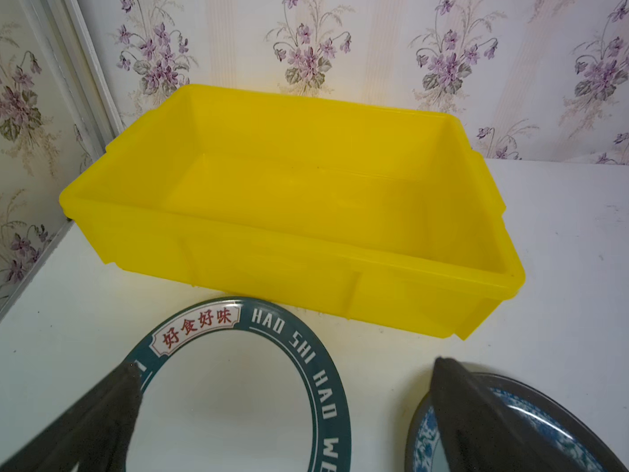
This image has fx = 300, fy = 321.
Prompt: In the approach direction, what's the distance between the fingertips and the yellow plastic bin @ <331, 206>? Round it. Answer in a sentence.
Response: To be level with the yellow plastic bin, the gripper must still advance 0.28 m.

Prompt: Please say whether the yellow plastic bin lies to the right of the robot's hand.
Response: yes

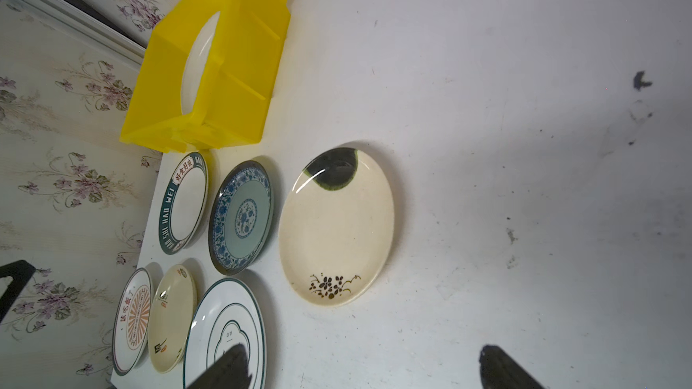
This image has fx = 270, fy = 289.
Prompt: In the approach direction, what's the distance between the fingertips and the cream plate @ <337, 218>? Round it. Answer in a sentence.
Response: To be level with the cream plate @ <337, 218>, the gripper must still advance 0.19 m.

Prompt: Please say whether the cream plate @ <337, 218> lies to the right of the robot's hand.
Response: no

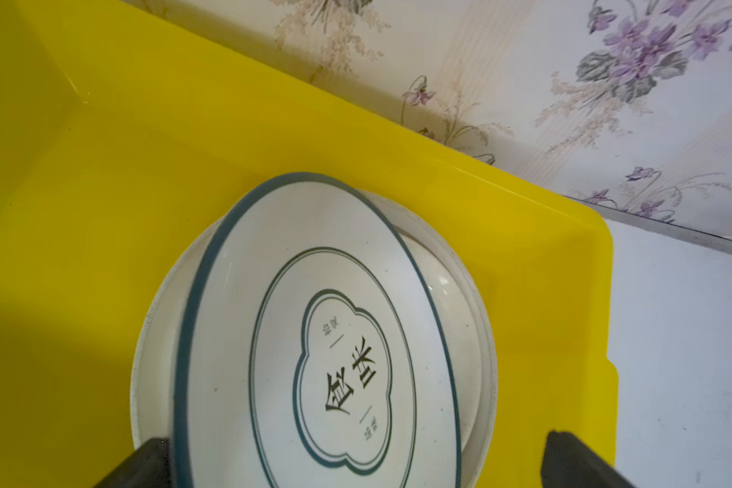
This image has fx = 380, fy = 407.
Prompt: In the approach direction, what's the distance between the fingertips and the yellow plastic bin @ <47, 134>? Round it. Answer in a sentence.
Response: To be level with the yellow plastic bin, the gripper must still advance 0.20 m.

Prompt: Please say whether the yellow plastic bin lies to the right of the robot's hand.
Response: no

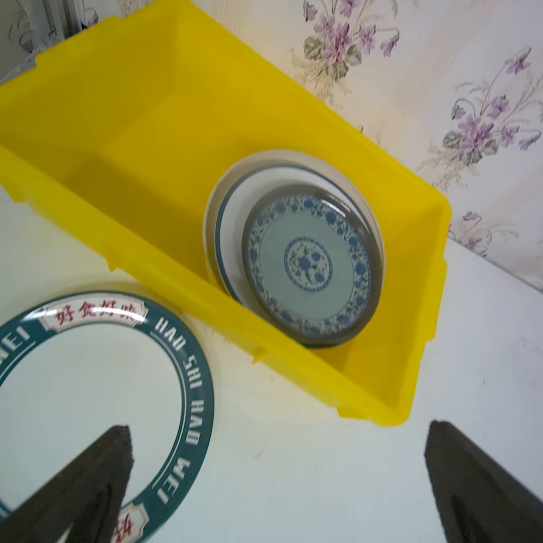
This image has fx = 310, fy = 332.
Prompt: In the approach direction, what's the distance between the fingertips and the yellow plastic bin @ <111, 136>? Round it. Answer in a sentence.
Response: To be level with the yellow plastic bin, the gripper must still advance 0.29 m.

Prompt: Please say whether the yellow plastic bin lies to the right of the robot's hand.
Response: no

